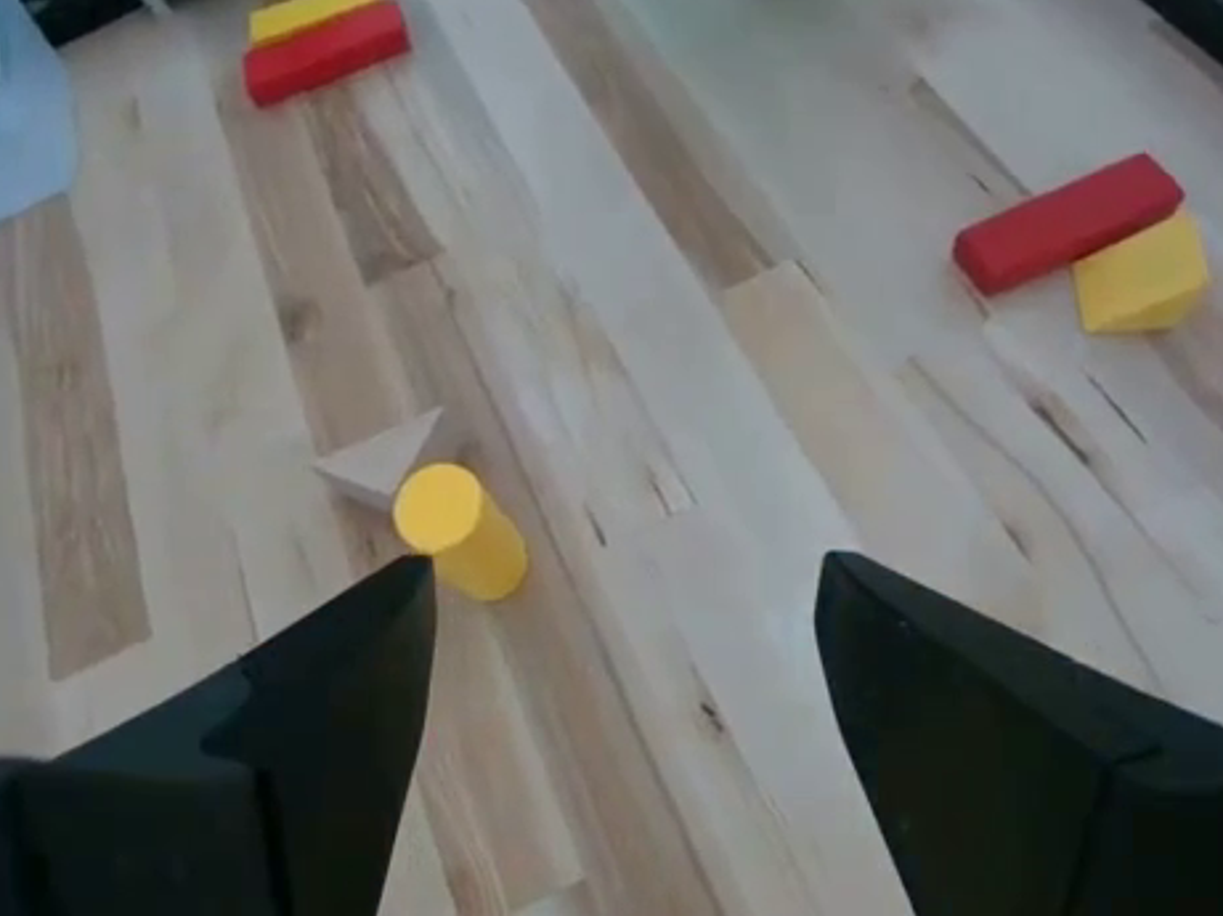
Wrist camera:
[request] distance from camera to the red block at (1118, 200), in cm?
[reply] 31.7 centimetres
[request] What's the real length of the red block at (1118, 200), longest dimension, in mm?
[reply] 79 millimetres
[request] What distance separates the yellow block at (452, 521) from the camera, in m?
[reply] 0.272 metres
